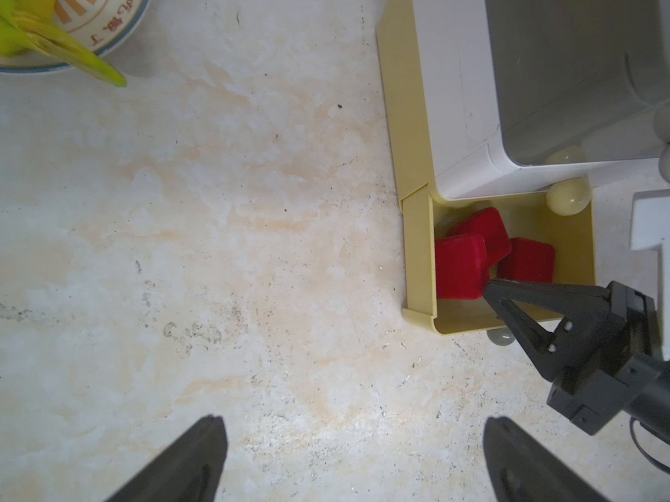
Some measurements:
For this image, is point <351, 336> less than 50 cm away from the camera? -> yes
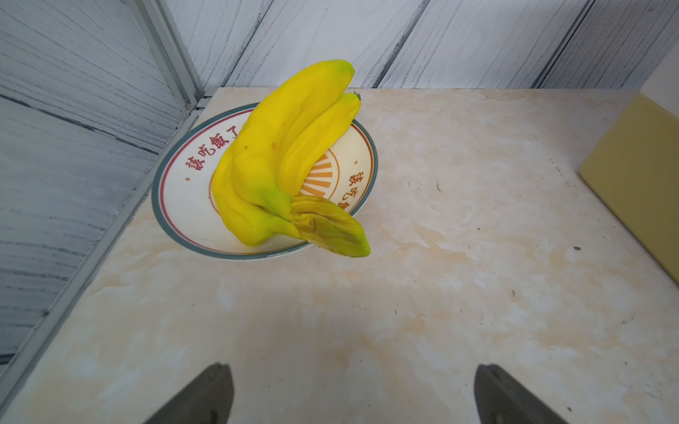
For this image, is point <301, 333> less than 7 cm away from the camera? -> no
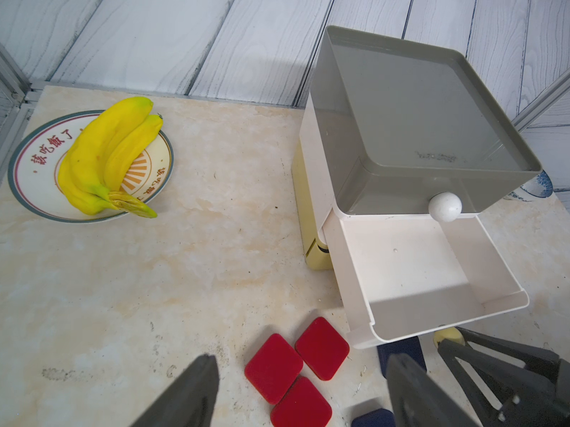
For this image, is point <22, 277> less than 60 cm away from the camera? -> yes
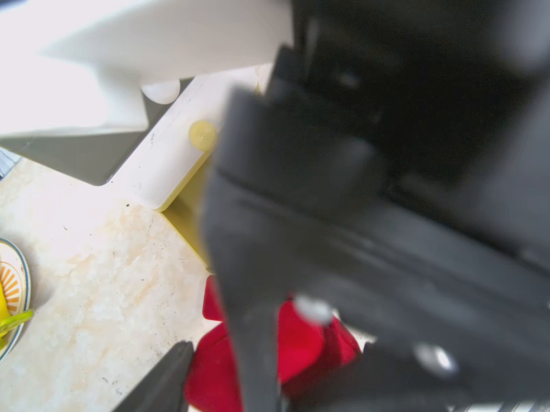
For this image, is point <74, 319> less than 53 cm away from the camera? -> yes
